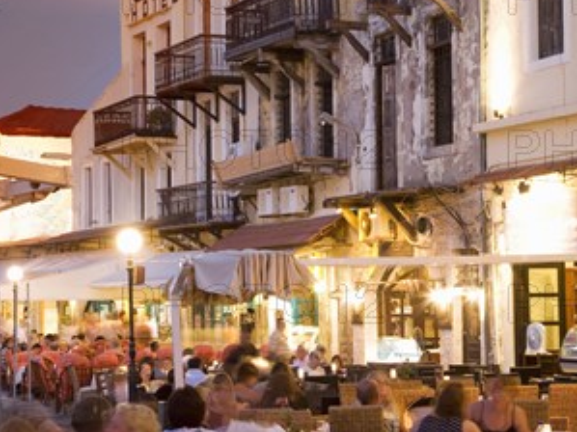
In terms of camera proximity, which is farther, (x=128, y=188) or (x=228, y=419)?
(x=128, y=188)

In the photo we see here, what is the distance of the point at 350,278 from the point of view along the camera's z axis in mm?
28935

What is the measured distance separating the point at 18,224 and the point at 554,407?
4000 cm

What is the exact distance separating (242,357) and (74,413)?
22.4ft

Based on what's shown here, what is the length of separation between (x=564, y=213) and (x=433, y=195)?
4304 mm

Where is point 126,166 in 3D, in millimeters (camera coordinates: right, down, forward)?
(-4400, -1336, 42650)

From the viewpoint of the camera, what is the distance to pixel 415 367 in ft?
71.5

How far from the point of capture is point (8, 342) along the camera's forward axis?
3509 centimetres

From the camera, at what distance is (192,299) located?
67.2 feet

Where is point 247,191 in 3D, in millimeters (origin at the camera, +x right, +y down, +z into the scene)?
(-878, -523, 34013)

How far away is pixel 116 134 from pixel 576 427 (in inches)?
1045

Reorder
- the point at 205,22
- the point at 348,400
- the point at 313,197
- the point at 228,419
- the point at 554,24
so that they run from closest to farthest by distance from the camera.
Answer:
the point at 228,419 < the point at 348,400 < the point at 554,24 < the point at 313,197 < the point at 205,22

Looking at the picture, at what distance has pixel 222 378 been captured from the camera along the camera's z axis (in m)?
11.6

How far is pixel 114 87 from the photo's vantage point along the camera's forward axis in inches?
1739

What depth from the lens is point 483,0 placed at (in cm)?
2493

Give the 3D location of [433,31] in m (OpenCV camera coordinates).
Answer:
(2.48, -3.15, 26.79)

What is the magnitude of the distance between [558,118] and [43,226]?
3225 cm

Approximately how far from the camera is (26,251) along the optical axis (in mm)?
46939

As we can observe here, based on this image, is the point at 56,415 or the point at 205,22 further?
the point at 205,22

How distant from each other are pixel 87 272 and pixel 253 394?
1219 centimetres

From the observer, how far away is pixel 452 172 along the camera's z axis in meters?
25.9

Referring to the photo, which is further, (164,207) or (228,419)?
(164,207)

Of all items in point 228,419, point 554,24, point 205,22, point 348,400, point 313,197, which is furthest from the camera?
point 205,22
